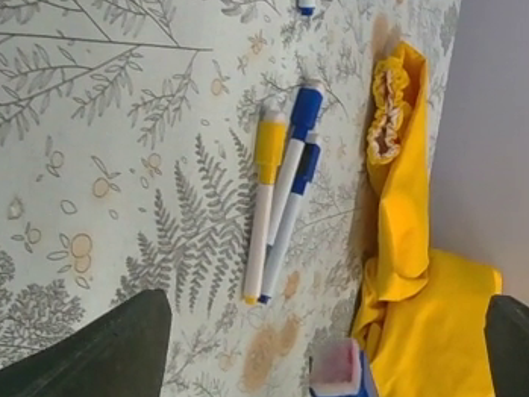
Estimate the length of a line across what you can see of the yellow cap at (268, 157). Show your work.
Actual size: about 4.2 cm
Endpoints: (265, 184), (275, 110)
Size in the image = sqrt((275 - 265)^2 + (184 - 110)^2) = 75 px
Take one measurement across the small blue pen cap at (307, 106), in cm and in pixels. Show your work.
Actual size: about 3.3 cm
Endpoints: (297, 138), (313, 88)
Size in the image = sqrt((313 - 297)^2 + (138 - 88)^2) = 52 px
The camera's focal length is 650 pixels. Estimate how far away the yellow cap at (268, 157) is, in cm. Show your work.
Distance = focal length * actual size / size in the image = 650 * 4.2 / 75 = 36.4 cm
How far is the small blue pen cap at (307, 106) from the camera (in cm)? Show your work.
Distance = focal length * actual size / size in the image = 650 * 3.3 / 52 = 41.2 cm
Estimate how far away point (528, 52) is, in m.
0.761
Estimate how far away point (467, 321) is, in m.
0.652
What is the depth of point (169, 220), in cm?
30.4
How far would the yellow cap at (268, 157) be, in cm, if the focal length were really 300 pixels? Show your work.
Distance = focal length * actual size / size in the image = 300 * 4.2 / 75 = 16.8 cm
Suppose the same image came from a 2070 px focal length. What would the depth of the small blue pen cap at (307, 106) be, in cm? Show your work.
Distance = focal length * actual size / size in the image = 2070 * 3.3 / 52 = 131.4 cm
